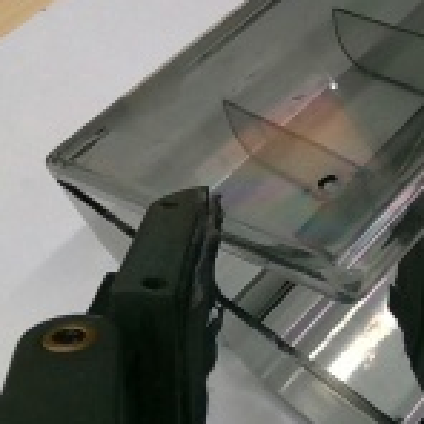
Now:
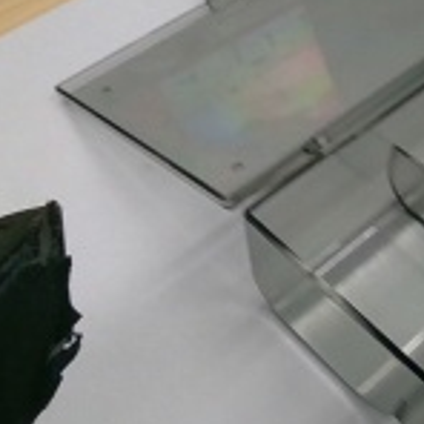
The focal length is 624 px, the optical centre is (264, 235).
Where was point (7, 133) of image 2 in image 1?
out of view
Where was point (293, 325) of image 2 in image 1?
hidden
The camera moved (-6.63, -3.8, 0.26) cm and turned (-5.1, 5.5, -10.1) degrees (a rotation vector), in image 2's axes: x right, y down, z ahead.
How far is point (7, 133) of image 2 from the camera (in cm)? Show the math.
In image 1: out of view, so can't triangulate
Estimated depth: about 24.6 cm
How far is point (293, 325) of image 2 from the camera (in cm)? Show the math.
In image 1: hidden, so can't triangulate
Estimated depth: about 19.0 cm
